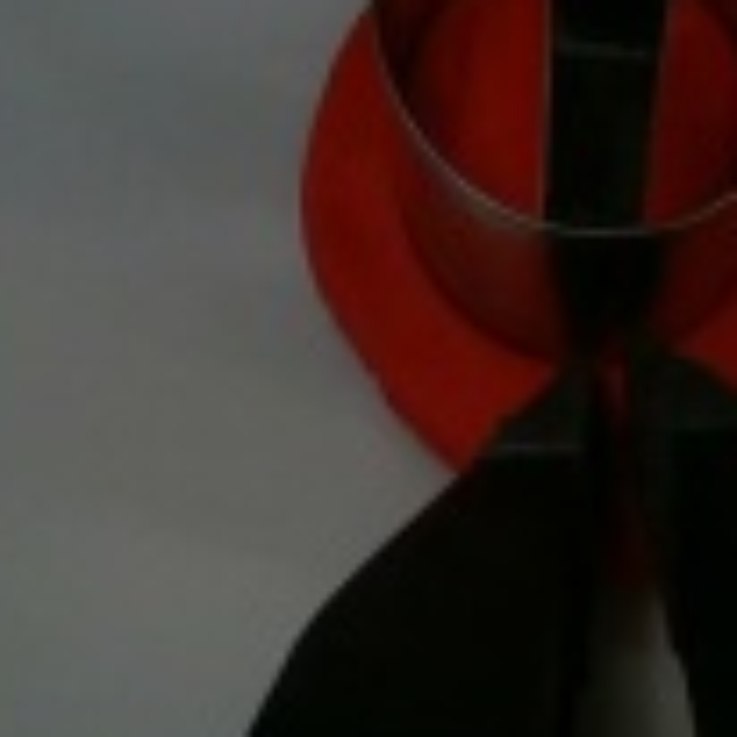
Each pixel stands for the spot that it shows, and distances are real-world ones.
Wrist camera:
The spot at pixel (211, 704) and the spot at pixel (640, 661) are 51 millimeters apart.
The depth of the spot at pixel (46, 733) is 141 millimeters.
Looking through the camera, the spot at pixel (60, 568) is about 147 millimeters away.
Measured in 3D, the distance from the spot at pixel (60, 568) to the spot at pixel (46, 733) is 15 millimeters.
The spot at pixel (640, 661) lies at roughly 133 millimeters from the camera.
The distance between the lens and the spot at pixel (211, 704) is 139 millimeters.
